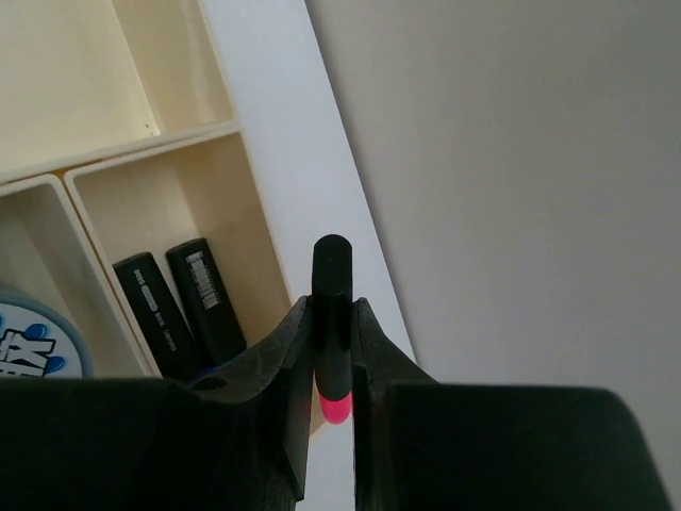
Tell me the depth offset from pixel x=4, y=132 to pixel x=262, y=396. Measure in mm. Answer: -110
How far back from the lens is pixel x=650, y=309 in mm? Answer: 257
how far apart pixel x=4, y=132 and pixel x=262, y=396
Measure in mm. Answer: 186
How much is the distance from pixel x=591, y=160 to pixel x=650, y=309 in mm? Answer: 103
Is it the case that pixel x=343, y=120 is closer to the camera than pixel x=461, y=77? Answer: no
